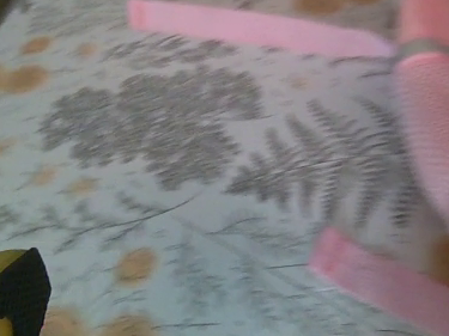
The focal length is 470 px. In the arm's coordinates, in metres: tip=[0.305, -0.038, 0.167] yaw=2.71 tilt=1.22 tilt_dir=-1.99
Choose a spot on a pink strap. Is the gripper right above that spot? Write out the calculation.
Pink strap: pixel (376, 279)
Where the gripper would land: below the image
Error right in the image ~ 0.047 m
Error up in the image ~ 0.058 m
Image right, in the arm's axes = (cos(yaw), sin(yaw)) = (cos(2.71), sin(2.71)) = (-0.908, 0.418)
Image up, in the arm's axes = (-sin(yaw), cos(yaw)) = (-0.418, -0.908)
Move = error right * image right + error up * image up = 0.047 * (-0.908, 0.418) + 0.058 * (-0.418, -0.908) = (-0.067, -0.033) m
Target = tip + move = (0.305, -0.038) + (-0.067, -0.033) = (0.238, -0.071) m
Distance to move = sqrt((-0.067)**2 + (-0.033)**2) = 0.075 m
Lined up (within 0.02 m)? 0.075 >= 0.02, so no
